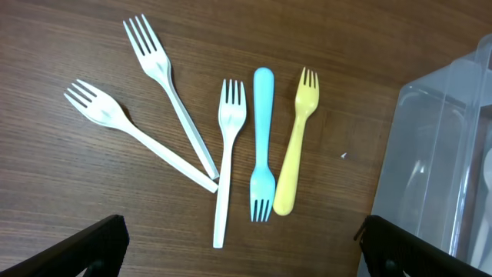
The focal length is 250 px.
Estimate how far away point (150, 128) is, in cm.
24.3
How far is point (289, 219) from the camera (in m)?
0.26
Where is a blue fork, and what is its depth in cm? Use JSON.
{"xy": [262, 146], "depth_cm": 25.5}
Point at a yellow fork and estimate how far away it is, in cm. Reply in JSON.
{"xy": [298, 146], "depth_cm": 26.0}
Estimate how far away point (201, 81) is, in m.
0.26
